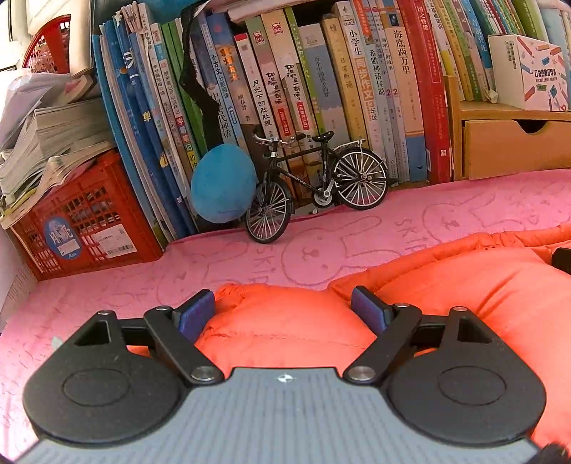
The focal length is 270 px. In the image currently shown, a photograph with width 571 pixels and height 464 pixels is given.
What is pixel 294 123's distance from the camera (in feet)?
0.883

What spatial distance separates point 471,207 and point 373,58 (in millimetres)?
184

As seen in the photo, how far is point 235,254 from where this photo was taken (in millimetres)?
261

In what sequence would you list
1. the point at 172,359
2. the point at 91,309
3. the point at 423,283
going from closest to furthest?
the point at 172,359
the point at 423,283
the point at 91,309

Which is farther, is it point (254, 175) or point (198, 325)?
point (254, 175)

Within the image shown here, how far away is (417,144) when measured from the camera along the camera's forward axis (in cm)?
26.8

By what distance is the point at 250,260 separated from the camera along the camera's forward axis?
0.248 metres

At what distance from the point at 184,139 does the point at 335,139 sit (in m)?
0.164

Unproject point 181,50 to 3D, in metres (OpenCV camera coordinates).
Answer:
(-0.107, -0.190, 0.217)

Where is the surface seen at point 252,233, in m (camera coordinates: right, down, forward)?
(-0.033, 0.001, 0.275)

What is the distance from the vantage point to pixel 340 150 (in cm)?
27.7

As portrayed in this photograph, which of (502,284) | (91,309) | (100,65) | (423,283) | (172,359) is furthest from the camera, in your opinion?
(91,309)

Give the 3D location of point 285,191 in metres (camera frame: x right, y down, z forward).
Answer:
(0.001, -0.038, 0.253)

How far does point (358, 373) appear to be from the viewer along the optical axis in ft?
0.194

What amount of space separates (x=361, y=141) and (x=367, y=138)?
0.046 feet

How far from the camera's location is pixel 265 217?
0.266m

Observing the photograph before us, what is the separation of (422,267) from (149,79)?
0.923ft

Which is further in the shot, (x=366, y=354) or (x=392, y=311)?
(x=392, y=311)

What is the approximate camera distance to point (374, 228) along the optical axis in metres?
0.238

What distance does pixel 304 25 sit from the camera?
0.719ft

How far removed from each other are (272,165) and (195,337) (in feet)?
0.660

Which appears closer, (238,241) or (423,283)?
(423,283)

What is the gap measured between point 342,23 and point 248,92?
5.04 inches
